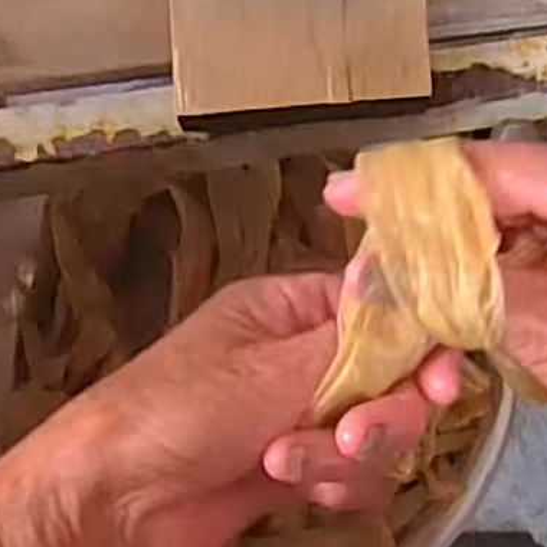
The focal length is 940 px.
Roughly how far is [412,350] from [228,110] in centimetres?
11.4

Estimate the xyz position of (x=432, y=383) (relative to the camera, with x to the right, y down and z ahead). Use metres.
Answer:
(0.044, 0.031, 0.257)

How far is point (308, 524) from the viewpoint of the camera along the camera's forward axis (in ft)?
1.47

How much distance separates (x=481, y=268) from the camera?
232 mm

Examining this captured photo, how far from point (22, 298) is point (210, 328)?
275 millimetres

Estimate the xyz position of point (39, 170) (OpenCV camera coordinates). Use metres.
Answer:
(-0.079, -0.035, 0.348)

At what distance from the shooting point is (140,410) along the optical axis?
0.24m

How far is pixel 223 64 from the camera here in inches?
12.76

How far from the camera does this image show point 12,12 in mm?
351

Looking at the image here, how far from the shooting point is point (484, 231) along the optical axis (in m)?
0.23

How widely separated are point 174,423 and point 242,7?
15.3 centimetres

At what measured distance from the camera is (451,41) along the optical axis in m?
0.35

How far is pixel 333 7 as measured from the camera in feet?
1.07

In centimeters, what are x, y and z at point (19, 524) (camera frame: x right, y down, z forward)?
(-6.1, 6.2, 23.8)

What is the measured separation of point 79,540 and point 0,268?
25.6cm

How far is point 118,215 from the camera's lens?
511mm
